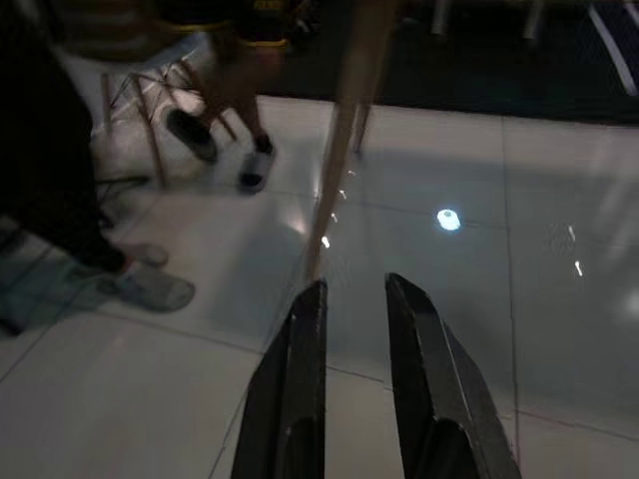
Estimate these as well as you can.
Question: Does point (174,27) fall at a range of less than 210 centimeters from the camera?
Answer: Yes

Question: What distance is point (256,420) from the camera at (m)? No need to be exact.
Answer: 0.07 meters

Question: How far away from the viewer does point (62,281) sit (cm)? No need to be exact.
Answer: 104 centimeters

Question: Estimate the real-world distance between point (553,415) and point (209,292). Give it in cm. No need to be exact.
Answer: 80 centimeters

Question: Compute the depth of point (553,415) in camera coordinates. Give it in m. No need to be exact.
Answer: 0.82 meters

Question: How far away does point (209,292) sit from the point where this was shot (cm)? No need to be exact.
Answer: 101 centimeters

